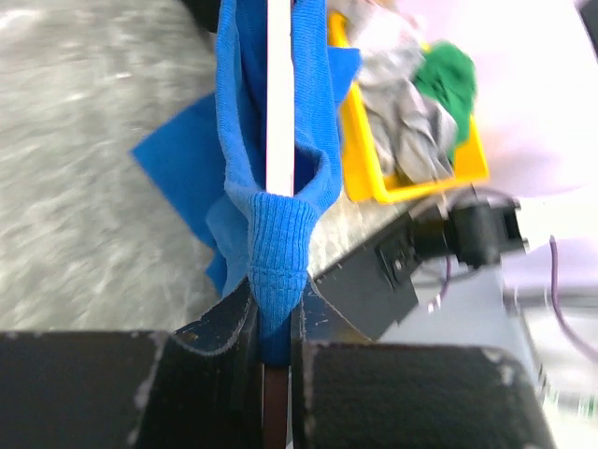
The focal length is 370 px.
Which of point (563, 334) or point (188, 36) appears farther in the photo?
point (563, 334)

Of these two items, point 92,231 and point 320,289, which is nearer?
point 92,231

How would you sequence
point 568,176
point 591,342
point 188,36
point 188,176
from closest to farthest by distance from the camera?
1. point 188,176
2. point 188,36
3. point 568,176
4. point 591,342

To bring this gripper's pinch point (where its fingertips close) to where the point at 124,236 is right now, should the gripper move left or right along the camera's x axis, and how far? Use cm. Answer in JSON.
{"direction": "left", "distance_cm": 13.5}

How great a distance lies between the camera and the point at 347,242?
1.561 feet

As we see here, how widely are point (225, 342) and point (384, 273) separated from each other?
46.1 centimetres

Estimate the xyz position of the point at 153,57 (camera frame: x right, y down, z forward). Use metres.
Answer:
(-0.136, -0.160, 0.342)

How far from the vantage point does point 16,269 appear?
0.246 metres

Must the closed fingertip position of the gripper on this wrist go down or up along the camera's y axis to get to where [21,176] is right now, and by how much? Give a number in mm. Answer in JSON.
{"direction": "up", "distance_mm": 54}

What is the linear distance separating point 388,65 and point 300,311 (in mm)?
469

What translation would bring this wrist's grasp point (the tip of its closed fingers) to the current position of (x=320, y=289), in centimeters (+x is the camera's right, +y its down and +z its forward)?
(3.3, 5.5, 27.7)

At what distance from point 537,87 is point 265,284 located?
2.369ft

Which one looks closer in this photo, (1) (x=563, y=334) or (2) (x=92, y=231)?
(2) (x=92, y=231)

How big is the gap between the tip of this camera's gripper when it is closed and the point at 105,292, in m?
0.196

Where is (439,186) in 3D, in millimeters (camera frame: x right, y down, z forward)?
(212, -60, 544)

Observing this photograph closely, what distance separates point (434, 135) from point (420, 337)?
294 millimetres

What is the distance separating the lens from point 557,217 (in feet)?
1.520

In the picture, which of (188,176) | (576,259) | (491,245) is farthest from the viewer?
(576,259)

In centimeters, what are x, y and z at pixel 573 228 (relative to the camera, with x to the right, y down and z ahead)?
(35.5, 0.2, 46.5)

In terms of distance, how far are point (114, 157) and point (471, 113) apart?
23.78 inches

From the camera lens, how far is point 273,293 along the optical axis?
0.333 ft

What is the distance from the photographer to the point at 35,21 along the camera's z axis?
28.2 cm

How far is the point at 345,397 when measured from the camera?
31 mm

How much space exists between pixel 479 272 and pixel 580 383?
421 millimetres

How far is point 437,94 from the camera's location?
621 millimetres

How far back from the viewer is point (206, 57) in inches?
15.07

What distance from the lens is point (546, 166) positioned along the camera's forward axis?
0.659 metres
